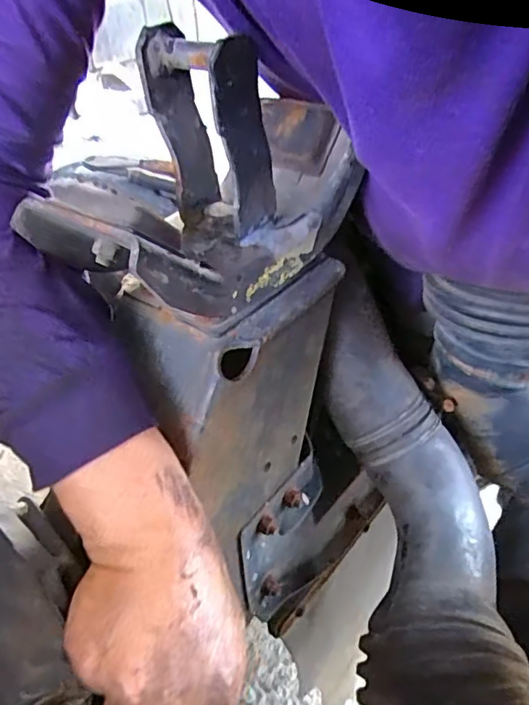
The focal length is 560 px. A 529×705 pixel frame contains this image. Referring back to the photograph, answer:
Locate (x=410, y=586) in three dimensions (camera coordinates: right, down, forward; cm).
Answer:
(10.5, 16.8, 40.0)

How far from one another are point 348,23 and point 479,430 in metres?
0.368

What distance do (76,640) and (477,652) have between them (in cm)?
25.0

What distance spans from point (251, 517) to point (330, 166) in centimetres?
25.6

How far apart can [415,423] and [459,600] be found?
0.130 meters

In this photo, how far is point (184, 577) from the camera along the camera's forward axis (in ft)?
0.936

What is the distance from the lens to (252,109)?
0.987 feet

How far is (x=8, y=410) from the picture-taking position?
0.287 metres

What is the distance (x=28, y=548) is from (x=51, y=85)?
263 millimetres

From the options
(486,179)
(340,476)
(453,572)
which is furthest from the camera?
(340,476)

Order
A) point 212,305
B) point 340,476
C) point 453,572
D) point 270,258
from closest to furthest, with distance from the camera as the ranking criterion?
point 212,305 < point 270,258 < point 453,572 < point 340,476

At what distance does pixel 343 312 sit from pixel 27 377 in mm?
232

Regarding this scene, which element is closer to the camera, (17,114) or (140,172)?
(17,114)

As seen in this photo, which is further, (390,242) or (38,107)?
(390,242)

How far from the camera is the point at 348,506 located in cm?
57.8

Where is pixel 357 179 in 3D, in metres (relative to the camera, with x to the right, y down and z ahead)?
(0.063, -0.117, 0.376)

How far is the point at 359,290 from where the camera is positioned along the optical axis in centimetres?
42.5

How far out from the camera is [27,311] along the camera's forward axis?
0.291 meters

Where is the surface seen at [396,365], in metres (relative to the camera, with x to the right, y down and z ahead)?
(0.106, 0.010, 0.448)

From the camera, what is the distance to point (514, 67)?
0.202 m

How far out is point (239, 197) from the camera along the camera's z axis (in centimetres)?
31.3

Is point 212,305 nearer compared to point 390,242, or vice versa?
point 212,305

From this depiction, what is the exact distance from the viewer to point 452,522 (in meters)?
0.425
